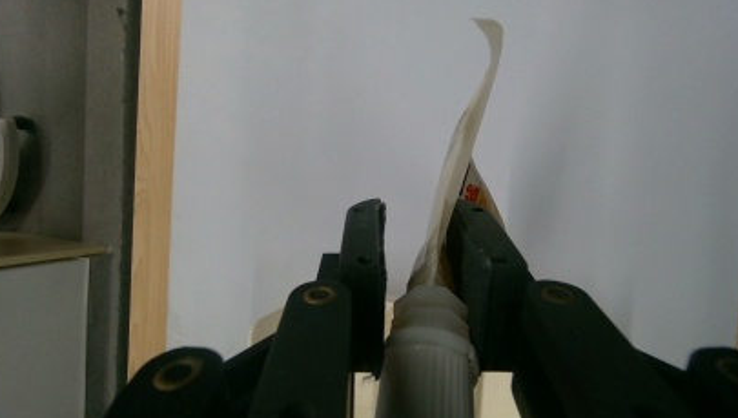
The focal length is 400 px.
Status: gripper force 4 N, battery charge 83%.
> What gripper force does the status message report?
4 N
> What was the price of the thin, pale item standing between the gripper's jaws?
The photo cannot show that.
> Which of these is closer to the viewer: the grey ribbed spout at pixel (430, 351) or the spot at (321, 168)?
The grey ribbed spout at pixel (430, 351).
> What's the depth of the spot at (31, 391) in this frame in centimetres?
Approx. 112.3 centimetres.
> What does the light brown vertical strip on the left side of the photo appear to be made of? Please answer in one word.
Wood
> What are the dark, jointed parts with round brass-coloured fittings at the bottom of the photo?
They are the fingers of a gripper.
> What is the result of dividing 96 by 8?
Dividing 96 by 8 gives 12.
